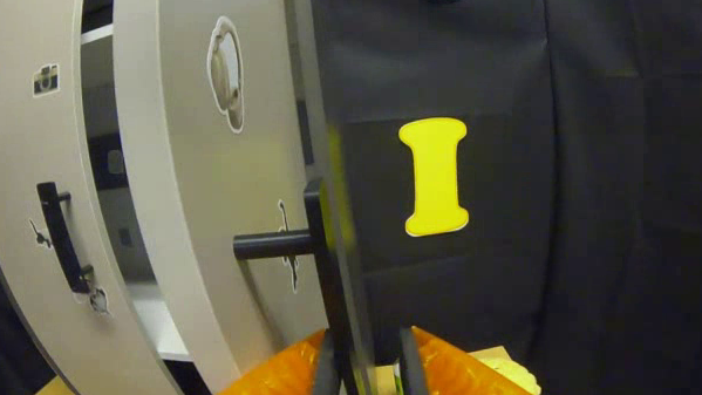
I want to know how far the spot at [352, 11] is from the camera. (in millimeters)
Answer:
551 millimeters
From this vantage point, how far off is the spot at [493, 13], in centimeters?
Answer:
59.6 centimeters
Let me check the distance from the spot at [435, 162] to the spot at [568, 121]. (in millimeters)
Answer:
326 millimeters
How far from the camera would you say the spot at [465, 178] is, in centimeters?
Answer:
67.8 centimeters
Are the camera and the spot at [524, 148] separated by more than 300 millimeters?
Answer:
yes
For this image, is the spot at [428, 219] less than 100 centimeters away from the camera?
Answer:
yes
